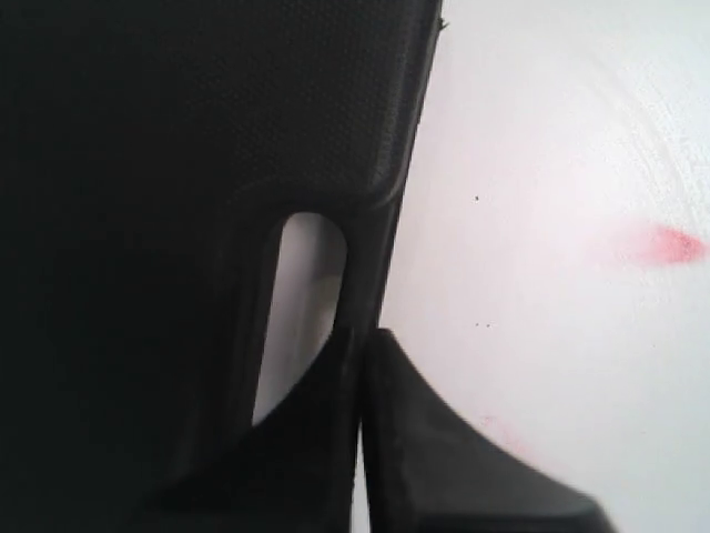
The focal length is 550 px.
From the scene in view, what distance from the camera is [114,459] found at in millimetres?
180

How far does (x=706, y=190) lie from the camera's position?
0.647ft

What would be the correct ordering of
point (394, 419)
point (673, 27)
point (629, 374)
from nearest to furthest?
point (394, 419) → point (673, 27) → point (629, 374)

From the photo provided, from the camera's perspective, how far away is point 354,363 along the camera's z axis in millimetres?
99

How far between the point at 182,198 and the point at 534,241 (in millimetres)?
126

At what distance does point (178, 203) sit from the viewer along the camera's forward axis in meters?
0.156

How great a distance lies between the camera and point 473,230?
204 millimetres

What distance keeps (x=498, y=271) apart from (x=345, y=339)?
0.113 m

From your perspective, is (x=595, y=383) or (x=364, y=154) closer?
(x=364, y=154)

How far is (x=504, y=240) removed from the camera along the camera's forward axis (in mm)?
205

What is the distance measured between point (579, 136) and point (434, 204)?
5.6 centimetres

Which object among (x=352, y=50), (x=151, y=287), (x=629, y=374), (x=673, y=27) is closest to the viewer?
(x=352, y=50)

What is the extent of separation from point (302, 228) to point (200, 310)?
55 millimetres

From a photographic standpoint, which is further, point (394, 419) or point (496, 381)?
point (496, 381)

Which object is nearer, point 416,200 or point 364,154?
point 364,154

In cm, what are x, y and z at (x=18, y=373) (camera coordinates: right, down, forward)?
(-10.5, 4.1, 17.3)

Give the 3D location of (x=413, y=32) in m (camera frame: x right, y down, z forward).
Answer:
(0.015, -0.055, 0.143)

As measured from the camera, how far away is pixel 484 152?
0.199 m

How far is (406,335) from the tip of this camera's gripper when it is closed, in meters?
0.094

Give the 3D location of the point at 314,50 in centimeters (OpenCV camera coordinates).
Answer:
(-1.0, -5.1, 14.4)

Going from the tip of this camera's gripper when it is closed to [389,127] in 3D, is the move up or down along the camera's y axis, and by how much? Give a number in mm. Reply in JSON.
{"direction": "up", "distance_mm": 65}

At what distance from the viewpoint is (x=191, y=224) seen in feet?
0.516

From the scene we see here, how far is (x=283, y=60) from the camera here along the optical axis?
0.476 ft

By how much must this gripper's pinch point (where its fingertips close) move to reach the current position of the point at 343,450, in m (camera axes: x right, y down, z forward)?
(-0.003, -0.007, -0.050)

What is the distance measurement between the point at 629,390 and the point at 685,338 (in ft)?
0.093

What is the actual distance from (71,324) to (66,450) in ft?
0.147

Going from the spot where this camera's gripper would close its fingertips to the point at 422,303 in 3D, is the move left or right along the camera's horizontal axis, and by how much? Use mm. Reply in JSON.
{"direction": "right", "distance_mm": 25}
